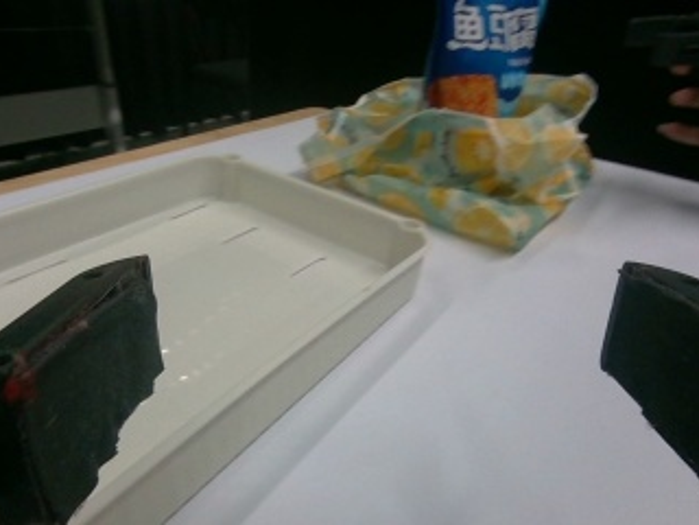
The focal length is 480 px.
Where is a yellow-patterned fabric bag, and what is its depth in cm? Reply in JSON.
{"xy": [464, 165], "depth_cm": 39.0}
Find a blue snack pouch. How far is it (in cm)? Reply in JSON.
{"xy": [483, 51], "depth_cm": 40.3}
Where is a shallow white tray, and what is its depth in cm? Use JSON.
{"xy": [202, 252], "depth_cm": 32.4}
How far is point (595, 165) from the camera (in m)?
0.562
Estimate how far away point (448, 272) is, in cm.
33.0
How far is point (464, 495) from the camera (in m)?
0.187
